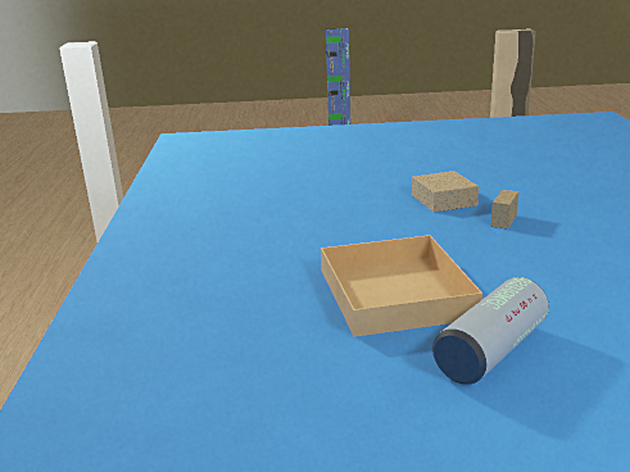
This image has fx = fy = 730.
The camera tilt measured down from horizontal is 23 degrees.
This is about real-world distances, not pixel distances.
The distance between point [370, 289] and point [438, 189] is 272 mm.
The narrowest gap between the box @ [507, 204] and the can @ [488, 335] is 242 mm.
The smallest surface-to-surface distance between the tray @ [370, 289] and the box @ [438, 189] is 154 mm.
